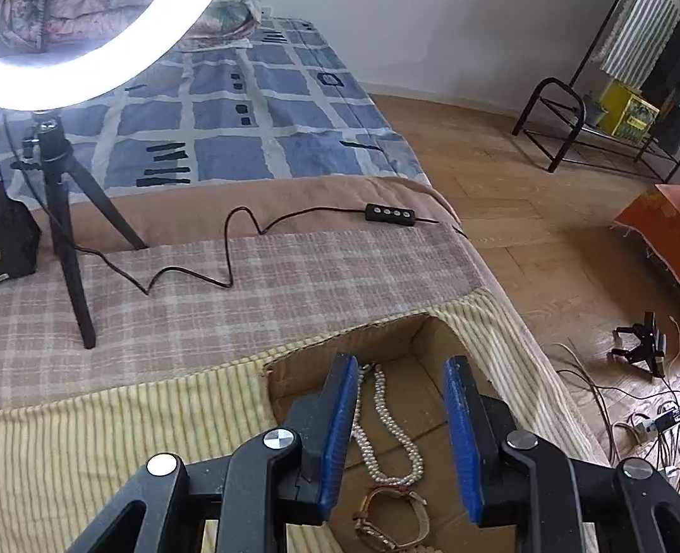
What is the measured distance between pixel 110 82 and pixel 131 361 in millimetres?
232

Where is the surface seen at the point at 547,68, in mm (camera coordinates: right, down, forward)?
(1087, -1140, 1674)

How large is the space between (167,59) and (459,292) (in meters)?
0.84

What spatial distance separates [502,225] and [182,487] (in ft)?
4.10

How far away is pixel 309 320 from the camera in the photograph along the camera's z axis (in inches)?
15.39

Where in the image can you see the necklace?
[389, 437]

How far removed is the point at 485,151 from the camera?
149.8 centimetres

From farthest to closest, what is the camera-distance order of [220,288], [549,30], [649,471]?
1. [549,30]
2. [220,288]
3. [649,471]

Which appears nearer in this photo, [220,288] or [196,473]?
[196,473]

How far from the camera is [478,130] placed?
1.63 m

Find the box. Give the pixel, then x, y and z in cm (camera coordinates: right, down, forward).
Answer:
(304,374), at (-3.1, 8.1, 31.6)

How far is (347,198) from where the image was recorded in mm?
528

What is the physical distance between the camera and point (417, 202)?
561mm

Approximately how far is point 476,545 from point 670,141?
2488 mm

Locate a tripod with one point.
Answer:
(64, 210)

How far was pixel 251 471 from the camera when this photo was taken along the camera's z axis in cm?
6.9

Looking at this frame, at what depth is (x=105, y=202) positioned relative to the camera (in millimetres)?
325

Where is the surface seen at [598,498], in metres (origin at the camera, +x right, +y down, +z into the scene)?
(0.049, 0.045, 0.055)

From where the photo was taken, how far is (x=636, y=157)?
2.15 meters

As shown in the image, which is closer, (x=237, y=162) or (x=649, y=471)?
(x=649, y=471)
